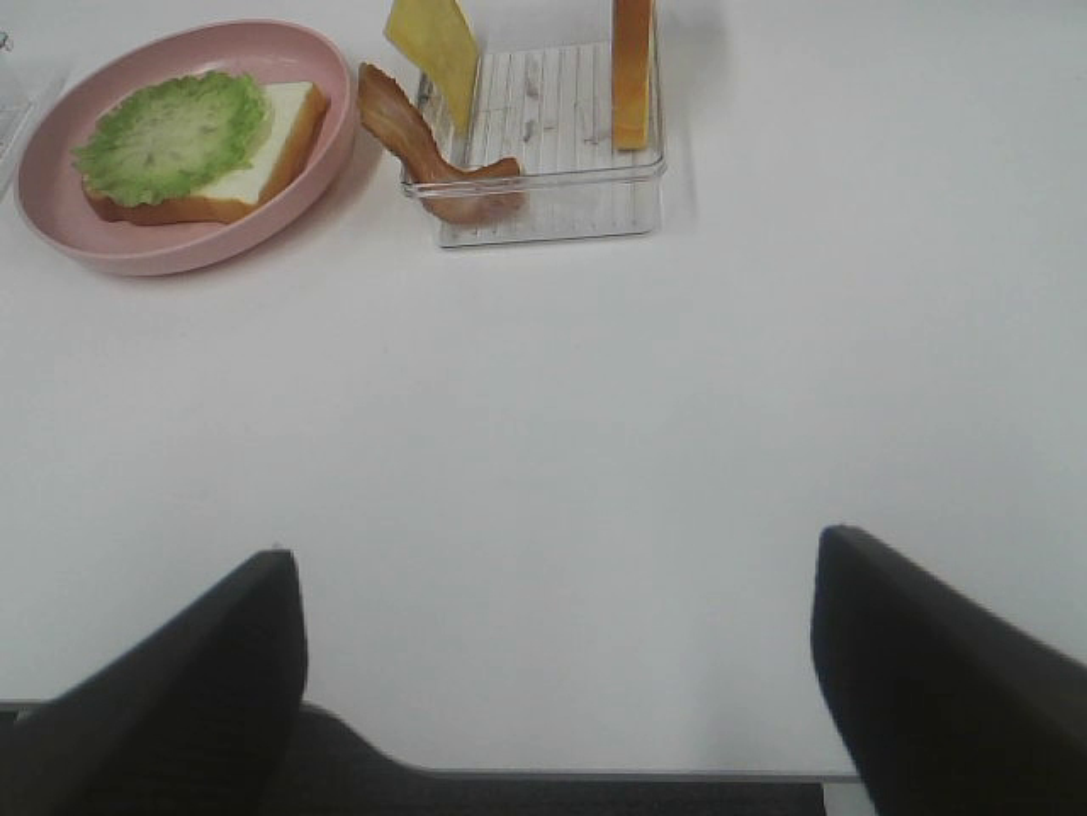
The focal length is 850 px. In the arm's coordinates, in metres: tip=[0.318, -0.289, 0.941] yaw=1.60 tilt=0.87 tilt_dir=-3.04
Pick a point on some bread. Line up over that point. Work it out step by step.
Bread: pixel (235, 194)
Going straight down, the gripper lands at: (578, 747)
Error right in the image ≈ -0.184 m
Error up in the image ≈ 0.283 m
Image right, in the arm's axes = (cos(yaw), sin(yaw)) = (cos(1.60), sin(1.60)) = (-0.029, 1.000)
Image up, in the arm's axes = (-sin(yaw), cos(yaw)) = (-1.000, -0.029)
Move = error right · image right + error up · image up = -0.184 · (-0.029, 1.000) + 0.283 · (-1.000, -0.029) = (-0.278, -0.192) m
Goal = tip + move = (0.318, -0.289) + (-0.278, -0.192) = (0.040, -0.481) m
Distance to move = √((-0.278)² + (-0.192)²) = 0.338 m
Lined up before the move (within 0.02 m)? 0.338 ≥ 0.02, so no
